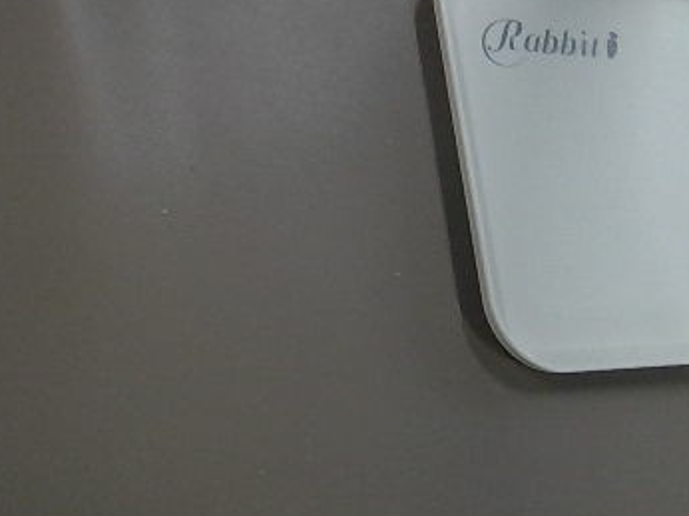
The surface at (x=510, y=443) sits 42.2 centimeters from the camera.
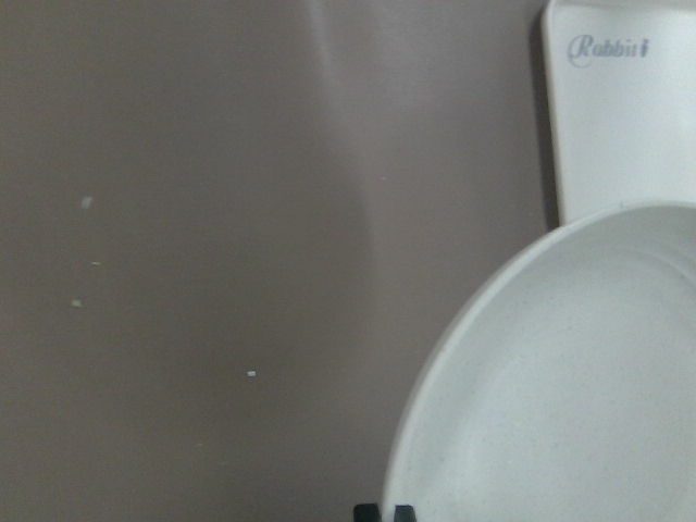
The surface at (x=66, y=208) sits 28.9 centimeters from the camera.
